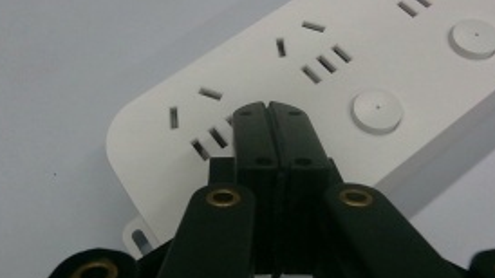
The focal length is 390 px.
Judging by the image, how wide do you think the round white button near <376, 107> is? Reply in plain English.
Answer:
I'd say 0.6 inches.
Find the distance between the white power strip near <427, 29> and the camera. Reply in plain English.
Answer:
Maybe 5.0 inches.
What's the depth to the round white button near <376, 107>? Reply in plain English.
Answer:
About 4.5 inches from the camera.
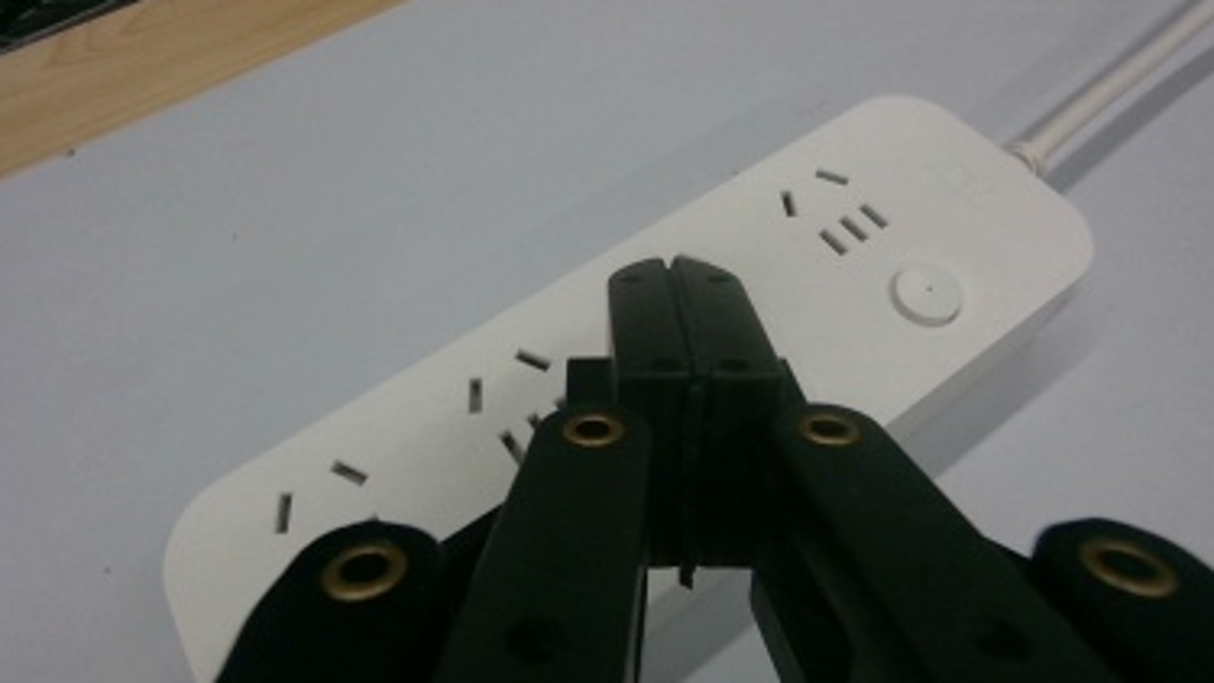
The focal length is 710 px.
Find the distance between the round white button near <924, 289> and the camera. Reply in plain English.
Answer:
Maybe 5.9 inches.
